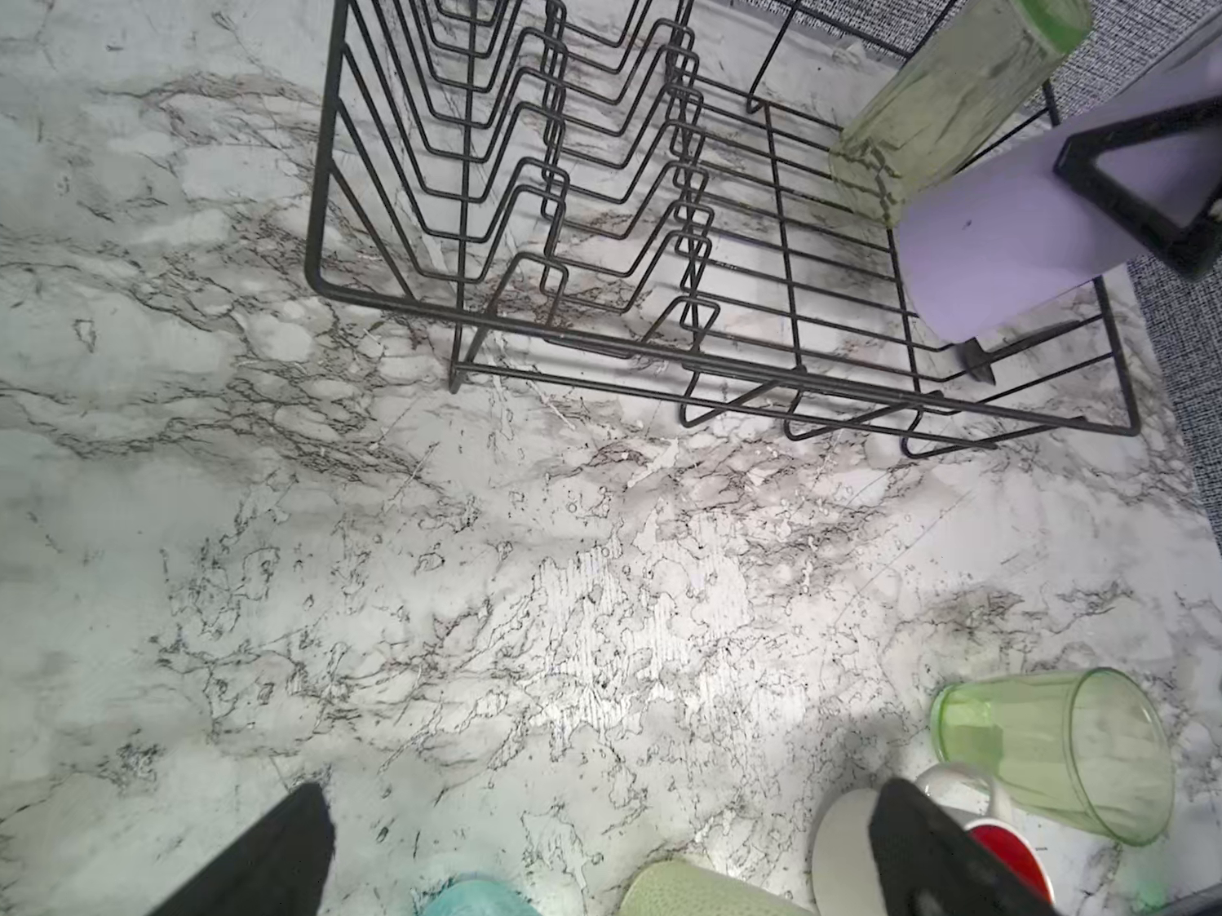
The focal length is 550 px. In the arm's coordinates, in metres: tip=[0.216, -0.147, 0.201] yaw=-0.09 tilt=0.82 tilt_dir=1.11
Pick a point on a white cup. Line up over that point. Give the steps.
White cup: at (841, 847)
Where the gripper would land: (451, 719)
Gap right in the image: about 0.210 m
Gap up in the image: about -0.067 m
Image right, in the arm's axes = (cos(yaw), sin(yaw)) = (cos(-0.09), sin(-0.09)) = (0.996, -0.090)
Image up, in the arm's axes = (-sin(yaw), cos(yaw)) = (0.090, 0.996)
Move = gap right * image right + gap up * image up = 0.210 * (0.996, -0.090) + (-0.067) * (0.090, 0.996) = (0.203, -0.086) m
Target = tip + move = (0.216, -0.147) + (0.203, -0.086) = (0.419, -0.233) m
Length of the move = sqrt(0.203^2 + (-0.086)^2) = 0.220 m
Lined up before moving (within 0.02 m)? 0.220 >= 0.02, so no
